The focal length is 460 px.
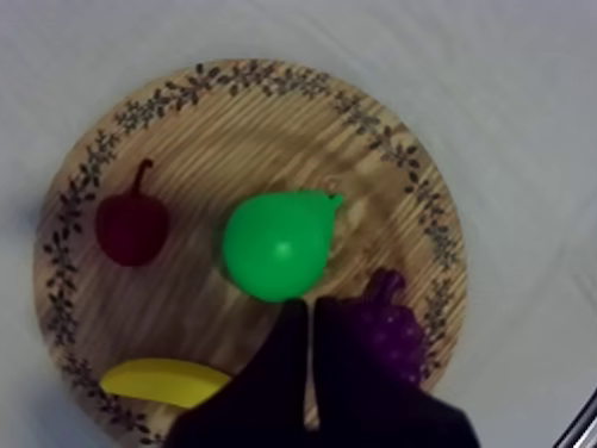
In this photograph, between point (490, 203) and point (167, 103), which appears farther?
point (490, 203)

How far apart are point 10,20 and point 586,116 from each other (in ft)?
1.760

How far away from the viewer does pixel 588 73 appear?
15.28 inches

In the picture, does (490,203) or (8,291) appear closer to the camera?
(8,291)

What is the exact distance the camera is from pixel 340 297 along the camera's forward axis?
1.136 ft

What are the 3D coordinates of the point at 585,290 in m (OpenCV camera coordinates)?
(0.279, 0.064, 0.382)

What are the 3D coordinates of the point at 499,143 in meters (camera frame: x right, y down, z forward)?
(0.174, -0.070, 0.368)

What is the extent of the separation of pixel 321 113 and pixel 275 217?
103mm

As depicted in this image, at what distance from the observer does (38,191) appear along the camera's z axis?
308 millimetres

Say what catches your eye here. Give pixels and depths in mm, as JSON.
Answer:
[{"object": "board", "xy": [248, 79], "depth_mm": 326}, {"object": "pear", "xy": [279, 244], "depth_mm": 276}]

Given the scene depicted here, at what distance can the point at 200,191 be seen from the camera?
32.8 centimetres

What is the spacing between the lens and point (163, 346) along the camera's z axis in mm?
323

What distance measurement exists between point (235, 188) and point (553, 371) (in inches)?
13.23

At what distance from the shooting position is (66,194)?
303mm

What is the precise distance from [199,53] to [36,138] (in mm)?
142

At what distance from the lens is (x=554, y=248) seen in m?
0.375

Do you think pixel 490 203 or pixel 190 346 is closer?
pixel 190 346

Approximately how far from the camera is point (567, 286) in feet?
1.239
